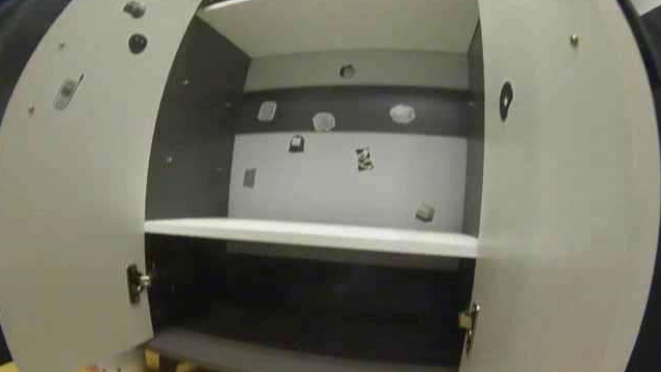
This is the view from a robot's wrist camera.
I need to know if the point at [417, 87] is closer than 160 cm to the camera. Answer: Yes
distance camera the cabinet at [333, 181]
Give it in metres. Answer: 0.684 m
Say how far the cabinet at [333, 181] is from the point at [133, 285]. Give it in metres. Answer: 0.439 m
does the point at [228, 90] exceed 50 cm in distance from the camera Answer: Yes
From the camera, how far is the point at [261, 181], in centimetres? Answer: 71.8 cm
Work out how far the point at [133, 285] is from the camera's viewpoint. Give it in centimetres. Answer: 41.7 cm
